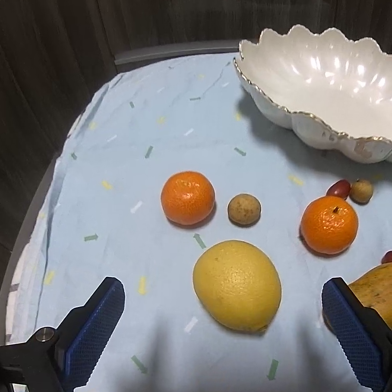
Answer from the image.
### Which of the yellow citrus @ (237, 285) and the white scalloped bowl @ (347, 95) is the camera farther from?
The white scalloped bowl.

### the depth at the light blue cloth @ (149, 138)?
30.2 cm.

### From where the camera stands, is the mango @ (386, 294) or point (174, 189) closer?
The mango @ (386, 294).

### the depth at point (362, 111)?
28.9 cm.

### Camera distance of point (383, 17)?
42.7 cm.

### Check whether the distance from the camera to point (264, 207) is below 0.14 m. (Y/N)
N.

